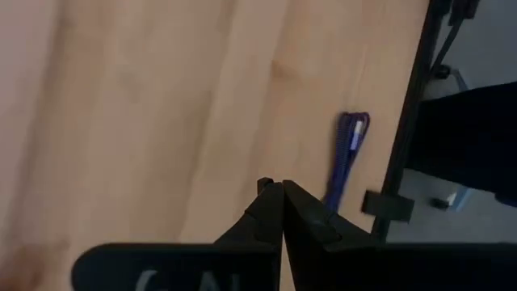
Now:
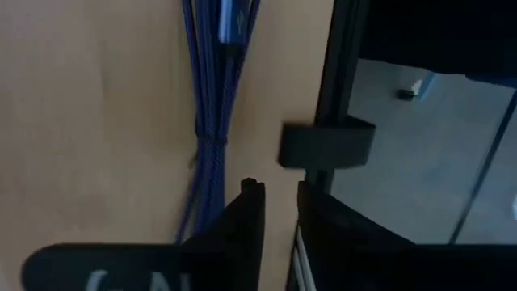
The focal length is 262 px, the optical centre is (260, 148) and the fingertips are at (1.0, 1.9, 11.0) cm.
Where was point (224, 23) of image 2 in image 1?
[354, 141]
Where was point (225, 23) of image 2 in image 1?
[354, 141]
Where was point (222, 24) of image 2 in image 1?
[353, 141]
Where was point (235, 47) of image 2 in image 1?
[353, 153]
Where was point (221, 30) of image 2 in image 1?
[352, 144]
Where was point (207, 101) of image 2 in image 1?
[335, 174]
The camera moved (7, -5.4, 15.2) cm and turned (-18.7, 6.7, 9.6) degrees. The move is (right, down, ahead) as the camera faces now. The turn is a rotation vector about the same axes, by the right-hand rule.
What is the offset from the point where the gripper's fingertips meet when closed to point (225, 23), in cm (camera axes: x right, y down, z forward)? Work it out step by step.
Same point in image 1: (354, 141)
Lens distortion: small
Corrected for the turn = (354, 141) rotated by (18.7, -6.7, -9.6) degrees = (316, 39)
Disparity in x = 316 - 225 = 91 px
Pixels from centre = 316 - 260 = 56 px
Depth = (focal length · move right - pixels from centre · move ahead) / disparity = (262 · 7 - 56 · 15.2) / 91 = (1834 - 851.2) / 91 = 982.8 / 91 = 10.8 cm
Right of the camera = (x - centre x) · depth / focal length = (225 - 260) · 10.8 / 262 = -1.4 cm
Down from the camera = (y - centre y) · depth / focal length = (23 - 148) · 10.8 / 262 = -5.2 cm
Offset = (right, down, depth) - fingertips = (-1.4, -5.2, 10.8) - (1.0, 1.9, 11.0) = (-2.4, -7.1, -0.2) cm
If I closed now, would that point be between the fingertips? no
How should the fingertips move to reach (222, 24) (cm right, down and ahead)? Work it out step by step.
Same point in image 1: (353, 141)
Lens distortion: small
Corrected for the turn = (353, 141) rotated by (18.7, -6.7, -9.6) degrees = (315, 40)
Disparity in x = 315 - 222 = 93 px
Pixels from centre = 315 - 260 = 55 px
Depth = (focal length · move right - pixels from centre · move ahead) / disparity = (262 · 7 - 55 · 15.2) / 93 = (1834 - 836) / 93 = 998 / 93 = 10.7 cm
Right of the camera = (x - centre x) · depth / focal length = (222 - 260) · 10.7 / 262 = -1.6 cm
Down from the camera = (y - centre y) · depth / focal length = (24 - 148) · 10.7 / 262 = -5.1 cm
Offset = (right, down, depth) - fingertips = (-1.6, -5.1, 10.7) - (1.0, 1.9, 11.0) = (-2.6, -7.0, -0.3) cm
If I closed now, would that point be between the fingertips? no
